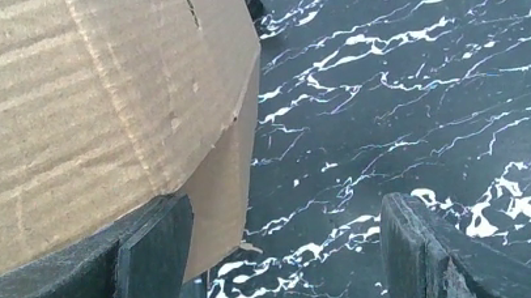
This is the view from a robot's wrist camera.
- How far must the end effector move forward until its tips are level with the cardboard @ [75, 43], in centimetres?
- approximately 1.5 cm
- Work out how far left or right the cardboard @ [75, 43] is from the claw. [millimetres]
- left 48 mm
